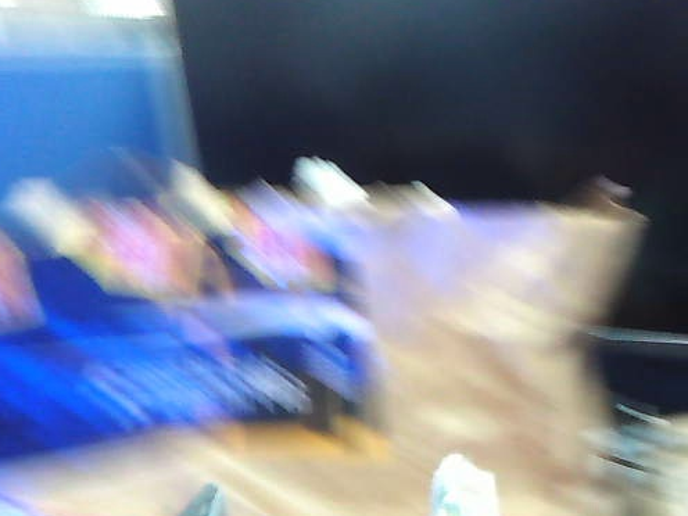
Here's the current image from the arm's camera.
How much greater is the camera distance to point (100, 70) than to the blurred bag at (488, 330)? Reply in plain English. About 19.0 inches further away.
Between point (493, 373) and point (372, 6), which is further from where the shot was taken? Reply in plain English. Point (372, 6) is further away.
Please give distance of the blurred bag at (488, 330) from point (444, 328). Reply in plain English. Looks like 1.1 inches.
